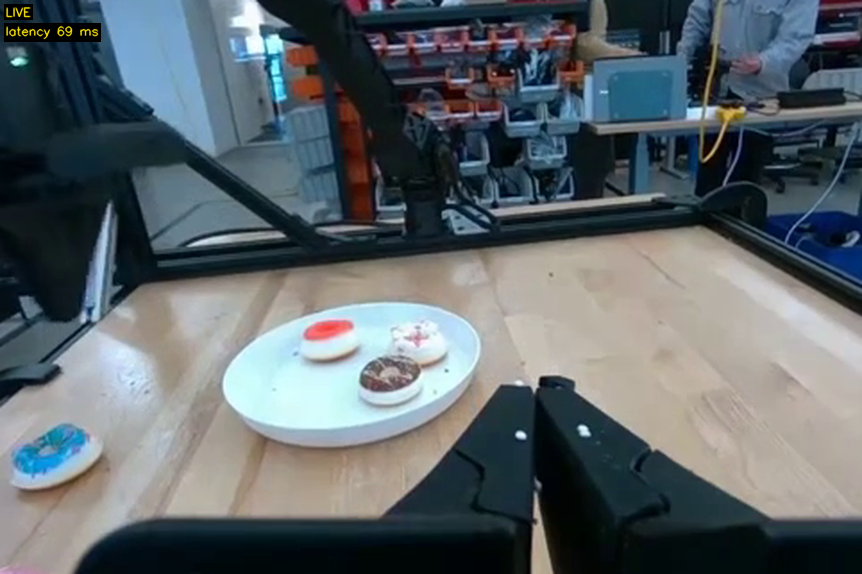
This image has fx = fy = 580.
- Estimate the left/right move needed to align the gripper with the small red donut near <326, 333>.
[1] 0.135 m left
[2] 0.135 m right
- 1
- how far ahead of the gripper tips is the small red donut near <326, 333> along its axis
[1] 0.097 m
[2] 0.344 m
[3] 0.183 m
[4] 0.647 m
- 2
